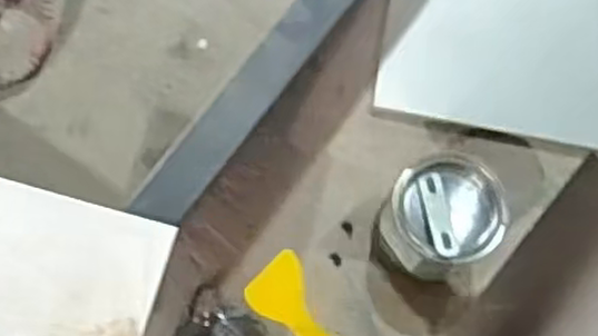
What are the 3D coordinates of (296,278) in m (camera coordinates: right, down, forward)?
(-0.002, 0.071, 0.512)

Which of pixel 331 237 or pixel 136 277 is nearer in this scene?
pixel 136 277

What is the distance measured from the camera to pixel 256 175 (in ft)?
2.17

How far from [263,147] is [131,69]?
0.13 m

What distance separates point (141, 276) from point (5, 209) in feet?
0.29

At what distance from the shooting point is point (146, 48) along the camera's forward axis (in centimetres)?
68.4

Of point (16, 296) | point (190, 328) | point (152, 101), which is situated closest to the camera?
point (16, 296)

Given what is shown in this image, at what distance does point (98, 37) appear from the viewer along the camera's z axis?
0.68 metres

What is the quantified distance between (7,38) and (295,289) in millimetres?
352

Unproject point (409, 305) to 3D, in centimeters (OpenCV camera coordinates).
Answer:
(8.5, 10.8, 63.7)

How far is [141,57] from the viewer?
2.232 ft

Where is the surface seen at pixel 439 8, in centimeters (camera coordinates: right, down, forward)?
(12.0, -13.9, 71.6)

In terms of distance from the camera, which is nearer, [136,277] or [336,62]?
[136,277]

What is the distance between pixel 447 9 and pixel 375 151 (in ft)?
0.48

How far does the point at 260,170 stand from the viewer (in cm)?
66.2

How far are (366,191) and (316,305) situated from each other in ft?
0.34

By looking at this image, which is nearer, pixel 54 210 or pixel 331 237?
pixel 54 210

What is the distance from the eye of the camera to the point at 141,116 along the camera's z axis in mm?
660

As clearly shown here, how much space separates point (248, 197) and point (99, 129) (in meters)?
0.14

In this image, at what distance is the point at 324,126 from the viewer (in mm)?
679

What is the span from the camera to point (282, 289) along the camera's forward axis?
1.682ft

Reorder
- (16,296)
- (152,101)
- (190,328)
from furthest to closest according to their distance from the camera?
(152,101) → (190,328) → (16,296)

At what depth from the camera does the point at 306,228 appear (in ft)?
2.13
